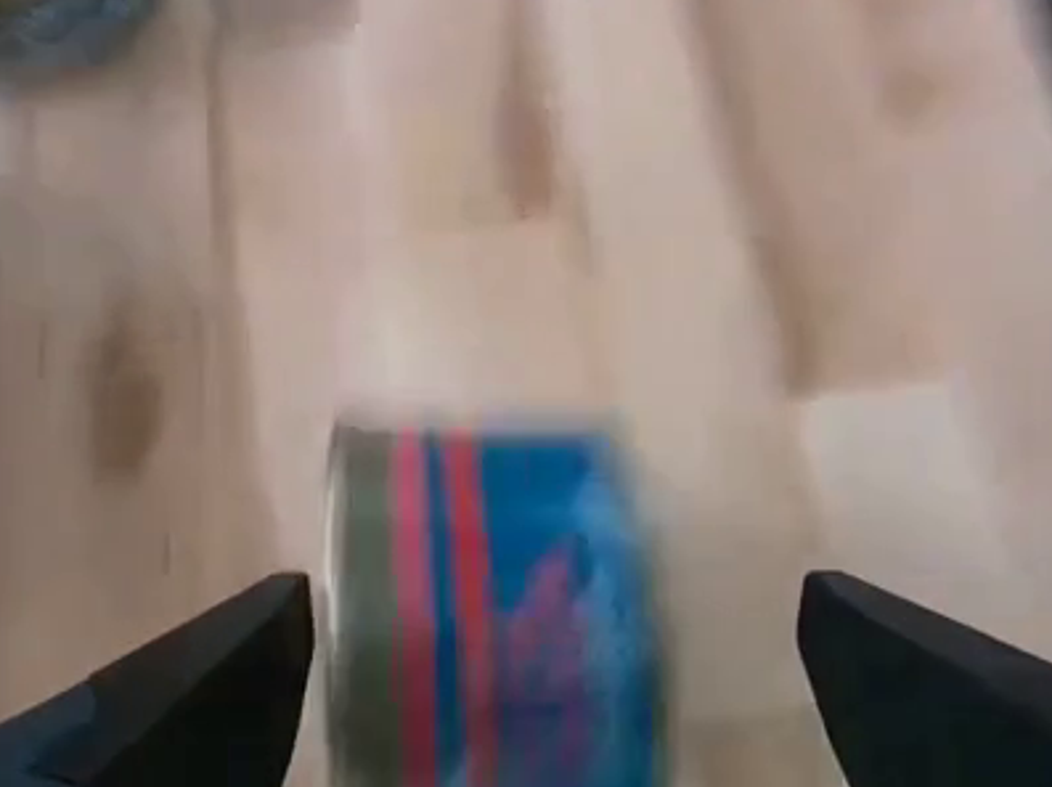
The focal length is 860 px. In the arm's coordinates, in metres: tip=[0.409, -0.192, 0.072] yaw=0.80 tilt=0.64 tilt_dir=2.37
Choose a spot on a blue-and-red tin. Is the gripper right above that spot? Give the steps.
Blue-and-red tin: at (488, 677)
Where the gripper would land: (563, 620)
Offset right in the image ~ -0.011 m
Offset up in the image ~ -0.008 m
Image right, in the arm's axes = (cos(yaw), sin(yaw)) = (cos(0.80), sin(0.80)) = (0.697, 0.717)
Image up, in the arm's axes = (-sin(yaw), cos(yaw)) = (-0.717, 0.697)
Move = offset right * image right + offset up * image up = -0.011 * (0.697, 0.717) + (-0.008) * (-0.717, 0.697) = (-0.002, -0.013) m
Target = tip + move = (0.409, -0.192) + (-0.002, -0.013) = (0.407, -0.205) m
Distance to move = sqrt((-0.002)**2 + (-0.013)**2) = 0.013 m
Lined up (within 0.02 m)? 0.013 < 0.02, so yes
